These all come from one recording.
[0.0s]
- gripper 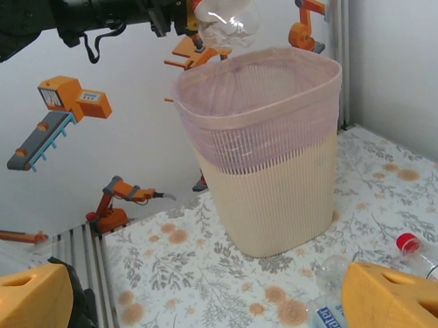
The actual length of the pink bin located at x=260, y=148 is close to 36.7cm.
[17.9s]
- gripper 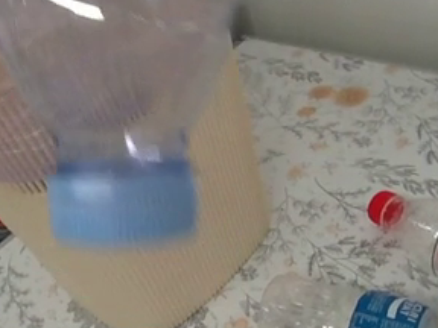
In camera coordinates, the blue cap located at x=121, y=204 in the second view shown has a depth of 11.8cm.
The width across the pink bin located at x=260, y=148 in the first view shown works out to 21.7cm.
